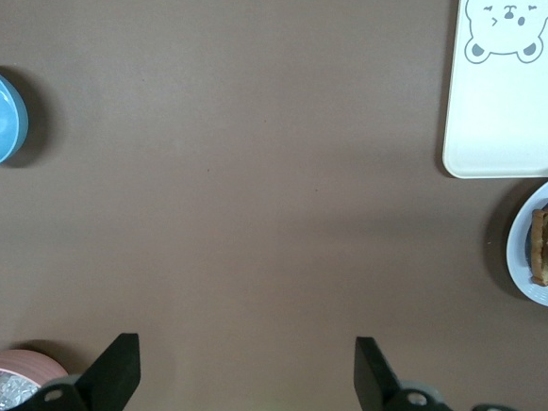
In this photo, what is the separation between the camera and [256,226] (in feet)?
1.763

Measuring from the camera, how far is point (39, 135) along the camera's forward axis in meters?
0.501

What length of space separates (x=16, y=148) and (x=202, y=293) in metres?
0.317

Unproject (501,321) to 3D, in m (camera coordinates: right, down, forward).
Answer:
(0.367, 0.188, 0.584)

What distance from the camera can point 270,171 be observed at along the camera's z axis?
0.519 m

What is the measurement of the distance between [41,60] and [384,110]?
1.511ft

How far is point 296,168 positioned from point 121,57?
275 mm

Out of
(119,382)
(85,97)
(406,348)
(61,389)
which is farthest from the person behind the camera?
(406,348)

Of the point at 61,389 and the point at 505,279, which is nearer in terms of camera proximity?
the point at 61,389

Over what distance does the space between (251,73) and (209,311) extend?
0.358 meters

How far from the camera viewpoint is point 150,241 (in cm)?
53.9

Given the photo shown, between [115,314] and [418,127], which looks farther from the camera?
[115,314]

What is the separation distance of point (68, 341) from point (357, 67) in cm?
60.4

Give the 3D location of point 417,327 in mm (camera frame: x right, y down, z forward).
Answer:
(231, 197, 582)

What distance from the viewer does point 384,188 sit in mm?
529

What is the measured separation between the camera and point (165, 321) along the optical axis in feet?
1.867

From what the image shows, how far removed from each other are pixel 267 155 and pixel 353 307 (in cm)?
27.3

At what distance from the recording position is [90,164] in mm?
511

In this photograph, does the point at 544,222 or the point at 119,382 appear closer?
the point at 119,382

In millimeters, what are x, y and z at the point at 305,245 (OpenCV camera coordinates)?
(46, 60, 546)

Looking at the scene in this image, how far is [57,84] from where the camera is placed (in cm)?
48.7

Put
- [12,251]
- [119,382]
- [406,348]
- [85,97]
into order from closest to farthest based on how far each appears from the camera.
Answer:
1. [119,382]
2. [85,97]
3. [12,251]
4. [406,348]

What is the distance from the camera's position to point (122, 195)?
0.523 meters
